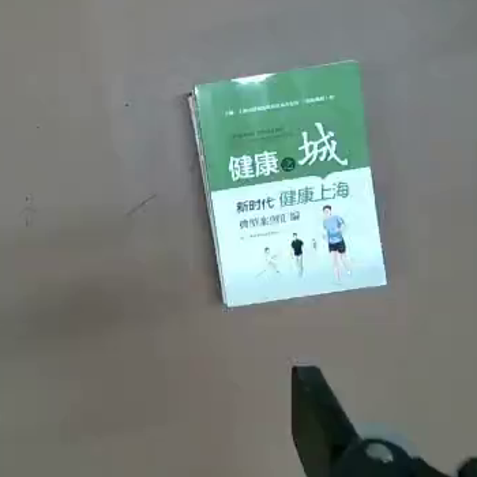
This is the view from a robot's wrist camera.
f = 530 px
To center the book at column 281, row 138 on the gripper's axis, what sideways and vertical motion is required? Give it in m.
right by 0.124 meters, up by 0.057 meters

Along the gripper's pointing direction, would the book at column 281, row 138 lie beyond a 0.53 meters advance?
no

